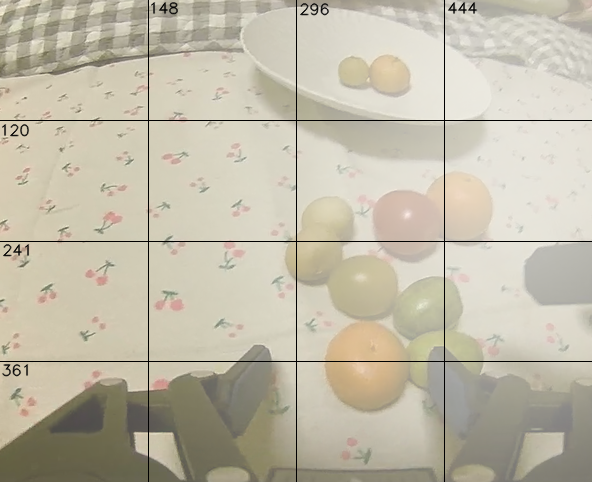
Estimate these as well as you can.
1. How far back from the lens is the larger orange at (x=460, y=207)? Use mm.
215 mm
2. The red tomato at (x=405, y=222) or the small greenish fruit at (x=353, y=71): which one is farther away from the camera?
the small greenish fruit
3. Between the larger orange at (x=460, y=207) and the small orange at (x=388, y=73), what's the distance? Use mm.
160 mm
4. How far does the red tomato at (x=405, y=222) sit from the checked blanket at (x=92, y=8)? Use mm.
357 mm
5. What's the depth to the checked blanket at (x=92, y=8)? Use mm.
327 mm
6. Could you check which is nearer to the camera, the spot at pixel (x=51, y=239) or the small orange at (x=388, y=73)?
the spot at pixel (x=51, y=239)
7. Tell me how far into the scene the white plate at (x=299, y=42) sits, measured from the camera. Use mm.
342 mm
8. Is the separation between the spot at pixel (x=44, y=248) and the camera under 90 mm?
nope
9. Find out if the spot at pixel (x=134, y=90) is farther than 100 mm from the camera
yep
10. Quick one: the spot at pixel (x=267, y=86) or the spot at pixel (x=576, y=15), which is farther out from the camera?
the spot at pixel (x=576, y=15)
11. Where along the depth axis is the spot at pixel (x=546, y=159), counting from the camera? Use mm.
306 mm
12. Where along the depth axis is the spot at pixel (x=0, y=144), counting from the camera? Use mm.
260 mm
